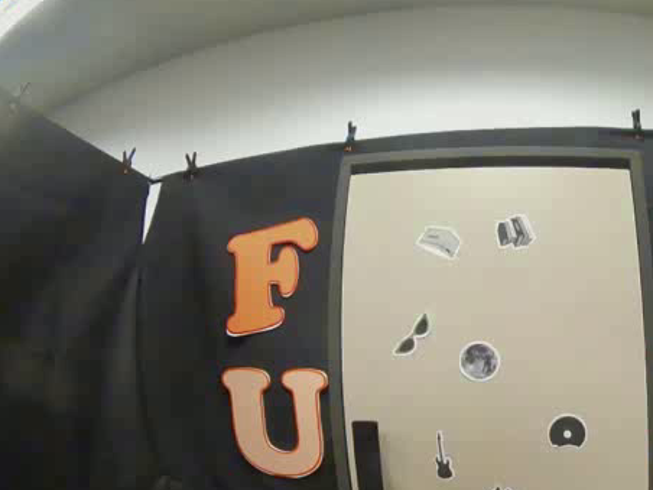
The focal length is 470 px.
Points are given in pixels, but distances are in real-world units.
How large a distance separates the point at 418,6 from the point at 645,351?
1855mm

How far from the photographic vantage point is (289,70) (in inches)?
66.17

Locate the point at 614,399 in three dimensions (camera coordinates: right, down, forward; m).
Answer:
(0.295, 0.184, 0.401)

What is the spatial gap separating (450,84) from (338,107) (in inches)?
14.25

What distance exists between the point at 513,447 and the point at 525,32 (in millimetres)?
1642

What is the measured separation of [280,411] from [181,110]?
53.66 inches

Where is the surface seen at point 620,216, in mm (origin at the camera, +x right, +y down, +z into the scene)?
(329, -51, 470)

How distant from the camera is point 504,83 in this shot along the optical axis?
4.583 feet

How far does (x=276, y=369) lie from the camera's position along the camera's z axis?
1.106 m

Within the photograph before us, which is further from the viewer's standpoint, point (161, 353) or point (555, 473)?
point (161, 353)

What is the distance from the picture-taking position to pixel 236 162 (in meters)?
1.452

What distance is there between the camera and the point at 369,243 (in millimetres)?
574

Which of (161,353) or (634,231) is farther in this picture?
(161,353)

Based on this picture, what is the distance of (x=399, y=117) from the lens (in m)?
1.438

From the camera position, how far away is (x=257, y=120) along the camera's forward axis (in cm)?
159.6

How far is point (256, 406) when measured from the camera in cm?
109.1

